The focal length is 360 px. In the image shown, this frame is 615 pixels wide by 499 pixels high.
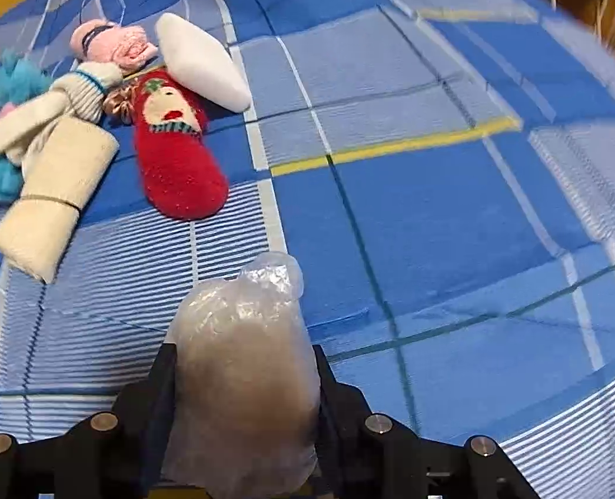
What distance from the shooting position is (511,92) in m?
0.22

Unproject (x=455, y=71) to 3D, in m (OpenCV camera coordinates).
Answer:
(0.115, -0.130, 0.230)

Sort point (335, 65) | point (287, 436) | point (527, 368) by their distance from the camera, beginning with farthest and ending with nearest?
point (335, 65) > point (527, 368) > point (287, 436)

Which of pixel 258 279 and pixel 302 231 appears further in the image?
pixel 302 231

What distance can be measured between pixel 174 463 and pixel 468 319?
127mm

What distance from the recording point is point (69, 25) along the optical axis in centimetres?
41.1

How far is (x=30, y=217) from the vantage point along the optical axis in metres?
0.16

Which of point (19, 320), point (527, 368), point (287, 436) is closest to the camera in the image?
point (287, 436)

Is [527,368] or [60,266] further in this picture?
[60,266]

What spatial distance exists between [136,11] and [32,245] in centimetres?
38.3

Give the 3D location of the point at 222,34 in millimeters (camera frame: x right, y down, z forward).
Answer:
(-69, -199, 285)

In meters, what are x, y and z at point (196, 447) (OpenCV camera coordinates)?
(-0.033, 0.063, 0.098)

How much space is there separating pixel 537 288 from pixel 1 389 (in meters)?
0.27

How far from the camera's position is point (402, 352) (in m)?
0.14

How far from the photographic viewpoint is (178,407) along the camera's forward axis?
96 millimetres

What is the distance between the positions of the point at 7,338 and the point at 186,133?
0.509 feet

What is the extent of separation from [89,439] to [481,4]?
46.0 centimetres

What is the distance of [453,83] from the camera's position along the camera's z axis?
0.729 ft

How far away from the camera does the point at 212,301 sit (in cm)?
10.0

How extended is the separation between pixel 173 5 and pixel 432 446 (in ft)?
1.55

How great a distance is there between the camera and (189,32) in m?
0.21

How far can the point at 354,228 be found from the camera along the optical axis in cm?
17.1

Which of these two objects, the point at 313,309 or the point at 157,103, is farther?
the point at 157,103
